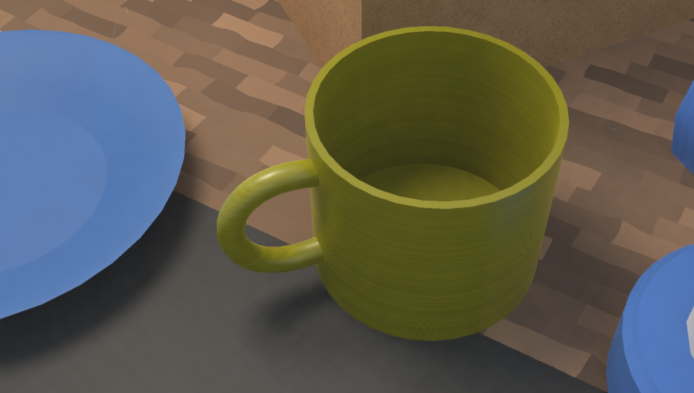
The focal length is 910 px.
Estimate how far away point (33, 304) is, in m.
0.328
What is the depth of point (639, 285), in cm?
31.6
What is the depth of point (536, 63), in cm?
32.8
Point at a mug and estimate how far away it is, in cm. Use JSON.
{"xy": [422, 147], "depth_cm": 38.8}
